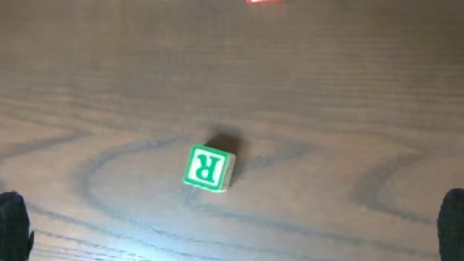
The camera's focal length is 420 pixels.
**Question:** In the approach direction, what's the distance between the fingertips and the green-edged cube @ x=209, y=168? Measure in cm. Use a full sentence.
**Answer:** Counting only the direction the gripper points, the green-edged cube @ x=209, y=168 is ahead of the jaw tips by 18.2 cm.

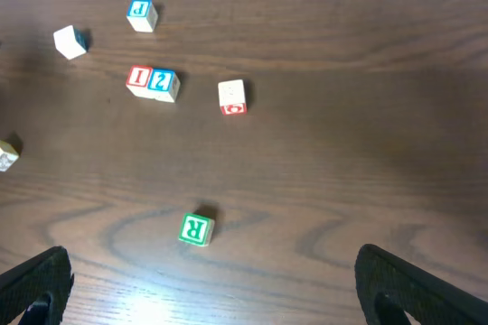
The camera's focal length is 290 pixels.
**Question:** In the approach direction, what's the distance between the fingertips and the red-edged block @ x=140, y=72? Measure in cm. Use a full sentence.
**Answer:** Counting only the direction the gripper points, the red-edged block @ x=140, y=72 is ahead of the jaw tips by 31.7 cm.

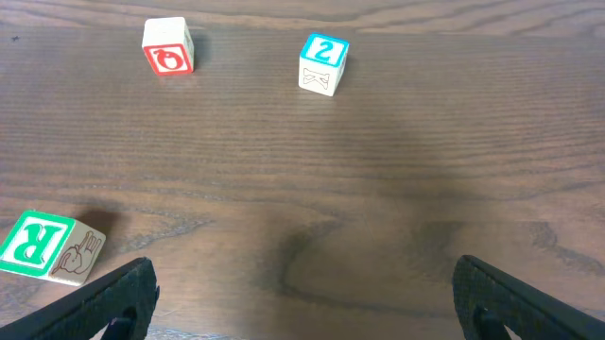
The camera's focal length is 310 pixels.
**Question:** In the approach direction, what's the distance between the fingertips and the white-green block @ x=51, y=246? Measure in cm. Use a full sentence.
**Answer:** Counting only the direction the gripper points, the white-green block @ x=51, y=246 is ahead of the jaw tips by 4.8 cm.

